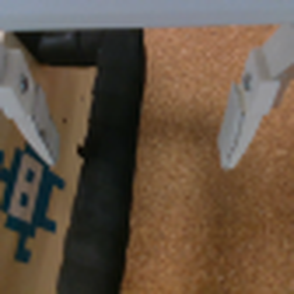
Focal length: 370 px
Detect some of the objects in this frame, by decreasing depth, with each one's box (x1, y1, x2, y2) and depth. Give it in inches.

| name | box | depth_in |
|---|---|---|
| wooden board | [0, 63, 94, 294] | 11.8 |
| black foam tube | [14, 28, 105, 66] | 9.6 |
| black foam tube | [56, 28, 147, 294] | 6.7 |

